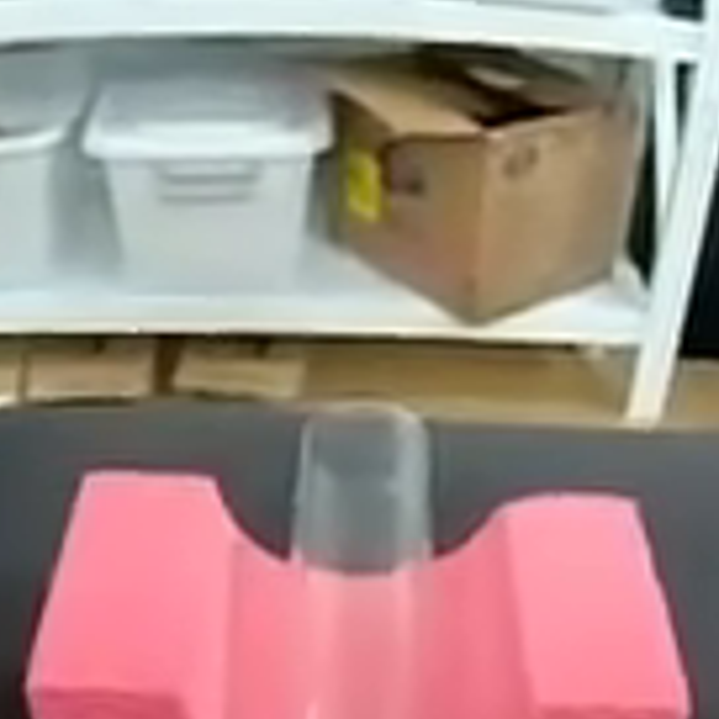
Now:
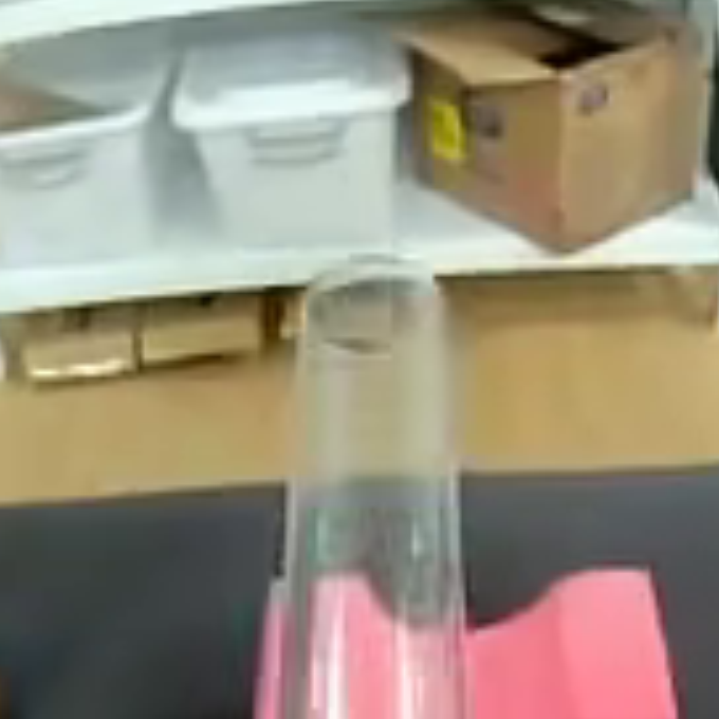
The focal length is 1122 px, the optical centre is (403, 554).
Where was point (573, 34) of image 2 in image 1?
[505, 96]
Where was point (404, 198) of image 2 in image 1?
[312, 252]
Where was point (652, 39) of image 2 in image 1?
[586, 108]
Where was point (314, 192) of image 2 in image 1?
[221, 236]
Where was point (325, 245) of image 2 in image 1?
[225, 294]
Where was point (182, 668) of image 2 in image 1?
out of view
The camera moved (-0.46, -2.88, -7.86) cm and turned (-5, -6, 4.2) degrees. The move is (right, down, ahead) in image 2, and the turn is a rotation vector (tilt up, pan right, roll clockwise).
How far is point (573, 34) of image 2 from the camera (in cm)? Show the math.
In image 1: (505, 96)
Lens distortion: too large to triangulate
Depth ≈ 138.1 cm
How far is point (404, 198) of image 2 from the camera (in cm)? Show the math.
In image 1: (312, 252)
Lens distortion: too large to triangulate
Depth ≈ 155.4 cm
